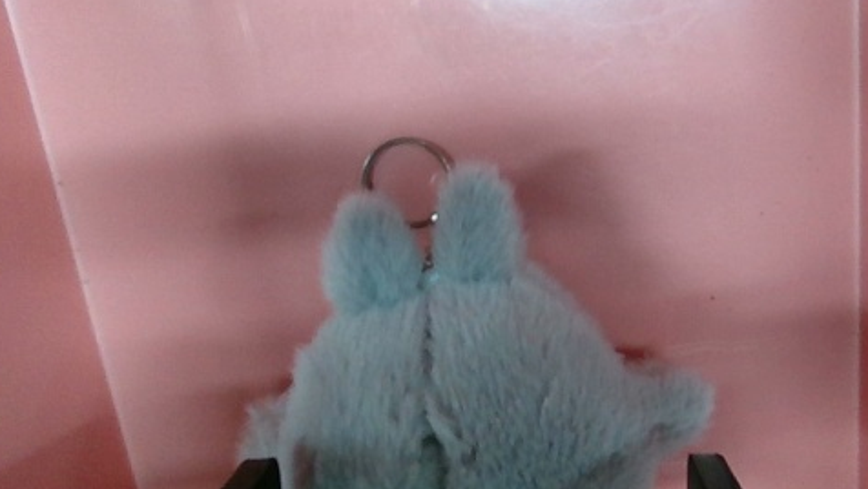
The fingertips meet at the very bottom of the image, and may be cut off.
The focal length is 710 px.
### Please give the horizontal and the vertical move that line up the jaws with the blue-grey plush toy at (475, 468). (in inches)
0.0 in left; 0.5 in up

